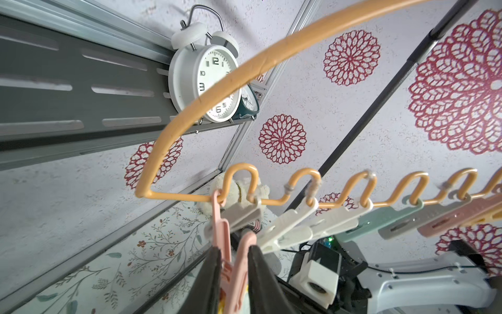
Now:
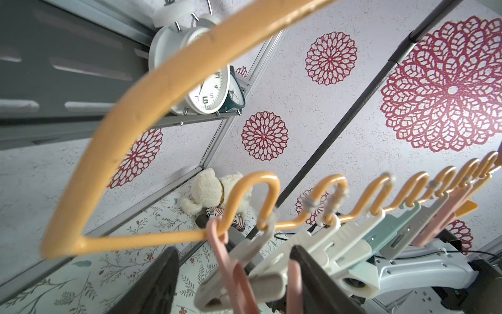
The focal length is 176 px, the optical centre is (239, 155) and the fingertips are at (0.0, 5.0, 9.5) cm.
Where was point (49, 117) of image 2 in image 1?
[91, 132]
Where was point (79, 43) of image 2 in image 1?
[113, 70]
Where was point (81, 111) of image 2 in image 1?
[113, 125]
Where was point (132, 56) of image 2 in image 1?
[155, 75]
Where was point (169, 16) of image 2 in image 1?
[185, 39]
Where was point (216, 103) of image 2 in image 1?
[229, 111]
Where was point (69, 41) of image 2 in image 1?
[106, 69]
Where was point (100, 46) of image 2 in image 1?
[129, 70]
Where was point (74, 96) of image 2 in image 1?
[110, 114]
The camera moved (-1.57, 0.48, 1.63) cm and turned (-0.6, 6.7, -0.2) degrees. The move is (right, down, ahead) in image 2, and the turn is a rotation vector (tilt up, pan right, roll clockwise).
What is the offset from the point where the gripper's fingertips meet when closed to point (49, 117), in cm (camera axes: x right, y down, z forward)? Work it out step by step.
Match in image 1: (91, 132)
Lens distortion: small
Without the rotation = (91, 132) rotated by (0.6, -6.7, 0.2) degrees = (52, 127)
Disparity in y = 127 − 117 = 10 px
Pixels from centre = 127 − 155 = -28 px
Depth = (focal length × move down − pixels from centre × move ahead) / disparity = (176 × 0.48 − (-28) × 1.63) / 10 = (84.48 − (-45.64)) / 10 = 130.12 / 10 = 13.0 cm
Right of the camera = (x − centre x) × depth / focal length = (49 − 239) × 13.0 / 176 = -14.0 cm
Down from the camera = (y − centre y) × depth / focal length = (117 − 155) × 13.0 / 176 = -2.8 cm
From the fingertips = (right, down, depth) − fingertips = (-14.0, -2.8, 13.0) − (0.0, 5.0, 9.5) = (-14.0, -7.8, 3.5) cm
Would the fingertips close on that exact spot? no
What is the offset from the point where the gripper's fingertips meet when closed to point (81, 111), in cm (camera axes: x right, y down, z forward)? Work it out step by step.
Match in image 1: (113, 125)
Lens distortion: small
Without the rotation = (113, 125) rotated by (0.6, -6.7, 0.2) degrees = (79, 119)
Disparity in y = 119 − 111 = 8 px, too small to triangulate
Depth ≈ 16.3 cm
Right of the camera ≈ -14.6 cm
Down from the camera ≈ -3.9 cm
From the fingertips = (right, down, depth) − fingertips = (-14.6, -3.9, 16.3) − (0.0, 5.0, 9.5) = (-14.6, -8.9, 6.8) cm
Would the fingertips close on that exact spot? no
